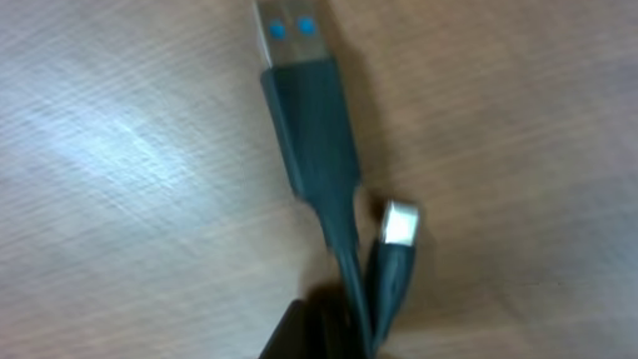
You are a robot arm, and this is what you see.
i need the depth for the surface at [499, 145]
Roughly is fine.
Approx. 3 inches.
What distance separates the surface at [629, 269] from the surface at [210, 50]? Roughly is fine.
Approx. 4 inches.
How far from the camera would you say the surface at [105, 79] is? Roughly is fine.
Approx. 4 inches.
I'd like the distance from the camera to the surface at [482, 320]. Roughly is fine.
Approx. 4 inches.
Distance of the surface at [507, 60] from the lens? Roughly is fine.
Approx. 3 inches.
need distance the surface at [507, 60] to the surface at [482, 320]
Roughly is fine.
Approx. 2 inches.
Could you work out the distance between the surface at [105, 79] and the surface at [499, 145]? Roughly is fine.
Approx. 4 inches.
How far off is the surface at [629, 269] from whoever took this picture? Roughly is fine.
Approx. 3 inches.
